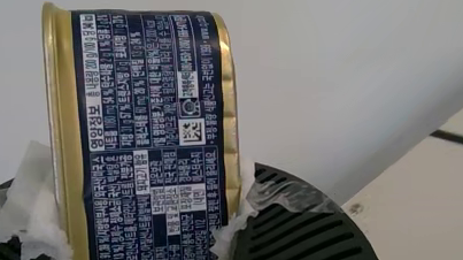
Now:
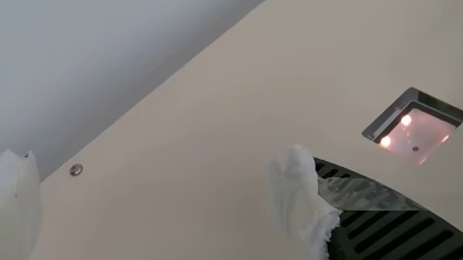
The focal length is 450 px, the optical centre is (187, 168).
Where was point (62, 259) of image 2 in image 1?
out of view
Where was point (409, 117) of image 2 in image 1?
out of view
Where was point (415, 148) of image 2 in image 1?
out of view
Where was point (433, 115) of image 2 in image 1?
out of view
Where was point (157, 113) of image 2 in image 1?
out of view
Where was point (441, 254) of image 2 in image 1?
on the gripper
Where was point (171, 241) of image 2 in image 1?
out of view
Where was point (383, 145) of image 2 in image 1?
out of view
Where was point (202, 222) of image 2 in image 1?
out of view
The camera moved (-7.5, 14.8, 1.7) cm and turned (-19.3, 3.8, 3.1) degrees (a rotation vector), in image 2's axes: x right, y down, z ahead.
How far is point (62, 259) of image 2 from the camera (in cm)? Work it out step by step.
Same point in image 1: out of view, so can't triangulate
Depth by eye ≈ 37.5 cm
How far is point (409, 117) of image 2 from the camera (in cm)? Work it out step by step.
Same point in image 1: out of view, so can't triangulate
Depth by eye ≈ 34.9 cm
